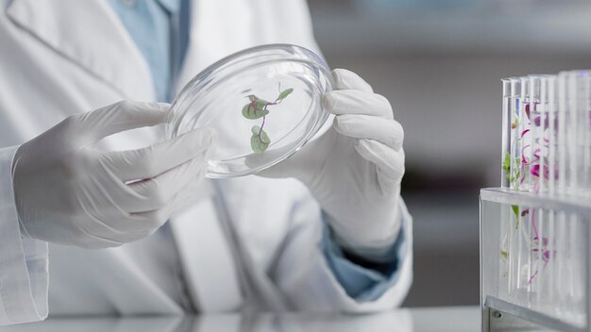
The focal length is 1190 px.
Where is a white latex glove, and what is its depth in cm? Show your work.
Position in the image: (105, 178)
Edge pixels: (16, 201), (211, 148)
Apparent span = √((211 − 16)² + (201 − 148)²) = 202 px
True span ≈ 11.5 cm
Depth = focal length × true span / apparent span = 1190 × 11.5 / 202 = 67.7 cm
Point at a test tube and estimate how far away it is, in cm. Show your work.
Position in the image: (562, 134)
Edge pixels: (562, 72), (562, 192)
Apparent span = 192 − 72 = 120 px
True span ≈ 6.4 cm
Depth = focal length × true span / apparent span = 1190 × 6.4 / 120 = 63.5 cm
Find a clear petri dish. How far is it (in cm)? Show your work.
Position in the image: (255, 107)
Edge pixels: (168, 137), (329, 74)
Apparent span = √((329 − 168)² + (137 − 74)²) = 173 px
True span ≈ 10.1 cm
Depth = focal length × true span / apparent span = 1190 × 10.1 / 173 = 69.5 cm
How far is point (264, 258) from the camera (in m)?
0.901
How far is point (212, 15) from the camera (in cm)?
94.1
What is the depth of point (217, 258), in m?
0.871
